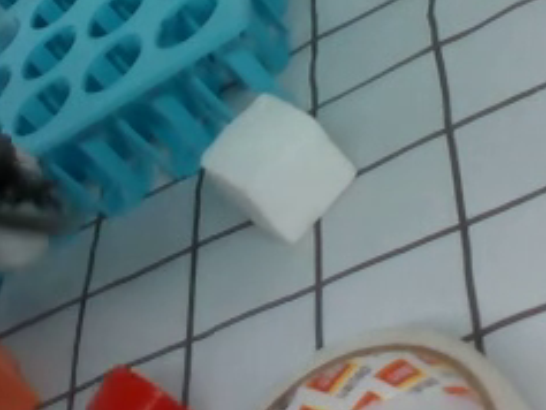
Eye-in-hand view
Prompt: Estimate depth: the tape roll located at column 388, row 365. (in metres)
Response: Around 0.326 m.

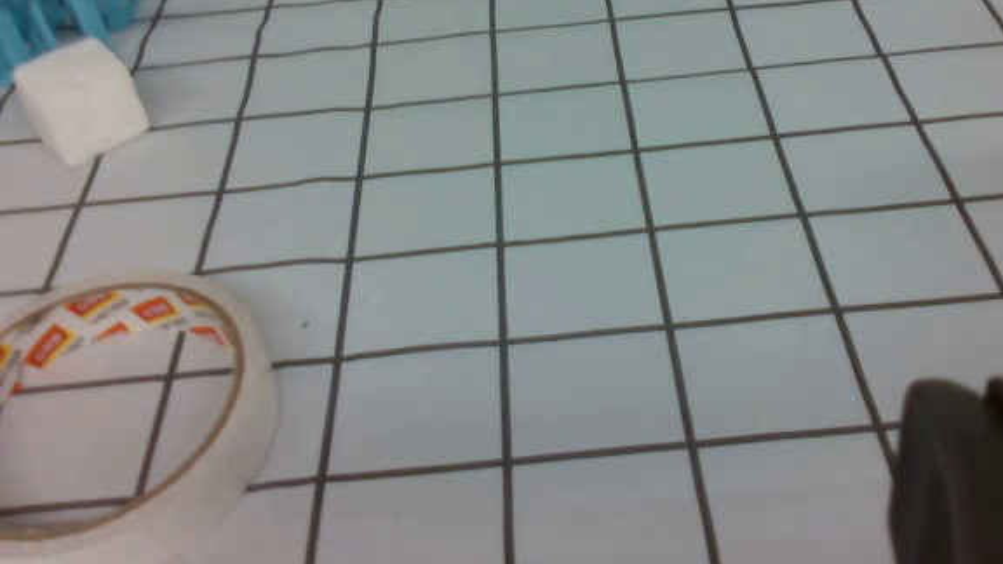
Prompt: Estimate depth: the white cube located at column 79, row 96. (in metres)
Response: Around 0.333 m.

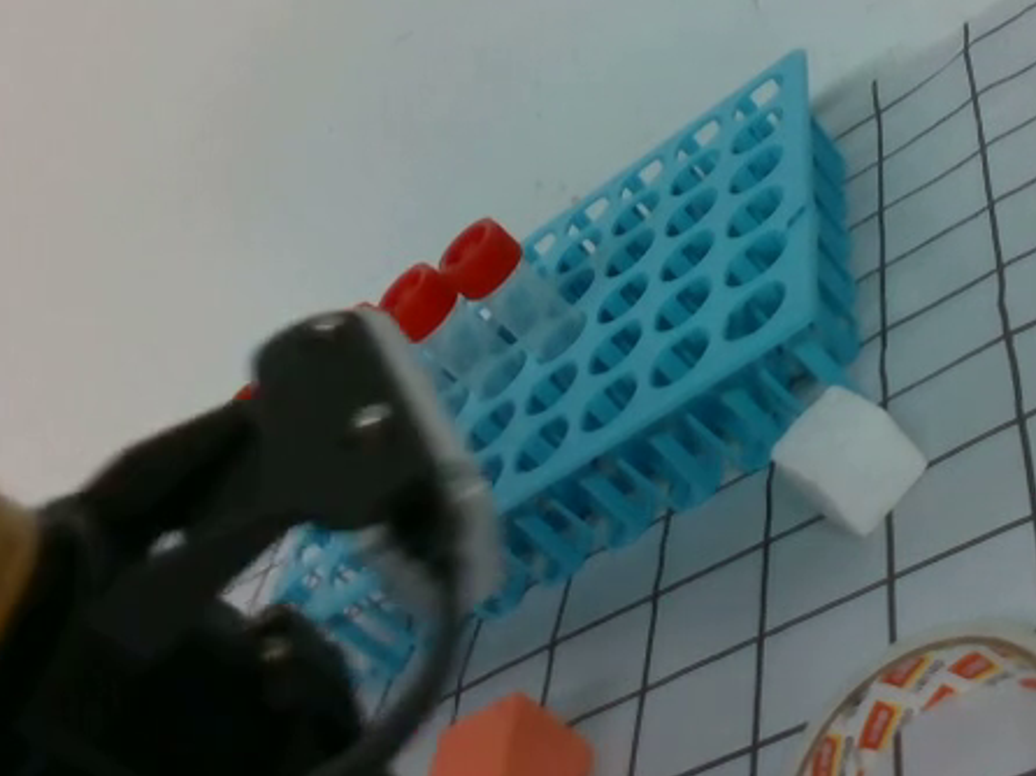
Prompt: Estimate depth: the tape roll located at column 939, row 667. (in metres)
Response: Around 0.328 m.

